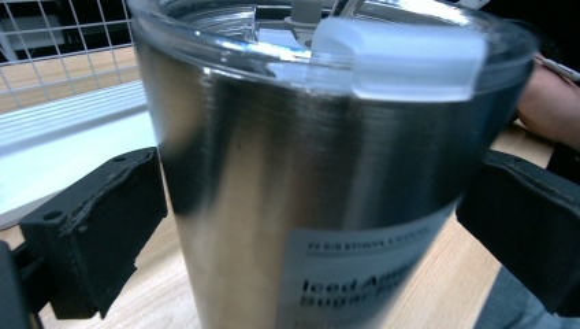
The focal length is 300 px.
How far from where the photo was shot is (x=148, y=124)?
12.02 inches

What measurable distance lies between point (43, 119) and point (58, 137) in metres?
0.041

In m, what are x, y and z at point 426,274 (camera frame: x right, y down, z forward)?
(0.094, 0.076, 0.204)

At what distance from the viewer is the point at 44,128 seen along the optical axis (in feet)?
0.932

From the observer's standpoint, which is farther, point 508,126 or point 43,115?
point 508,126

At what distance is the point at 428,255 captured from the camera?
217mm

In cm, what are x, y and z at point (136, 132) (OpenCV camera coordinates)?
(-15.2, -3.2, 29.2)

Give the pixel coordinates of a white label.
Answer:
(356, 274)

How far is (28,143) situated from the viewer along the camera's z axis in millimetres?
264

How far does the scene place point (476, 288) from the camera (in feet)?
0.653

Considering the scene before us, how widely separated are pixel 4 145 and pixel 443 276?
373mm

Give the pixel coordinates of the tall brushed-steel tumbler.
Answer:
[322, 206]

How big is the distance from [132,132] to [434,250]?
289mm

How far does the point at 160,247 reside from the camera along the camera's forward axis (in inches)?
8.03

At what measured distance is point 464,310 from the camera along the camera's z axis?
186 millimetres

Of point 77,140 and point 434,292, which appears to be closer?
point 434,292

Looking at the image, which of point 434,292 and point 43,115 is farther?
point 43,115

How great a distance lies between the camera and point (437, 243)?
227 mm

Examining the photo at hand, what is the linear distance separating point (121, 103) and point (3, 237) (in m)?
0.178
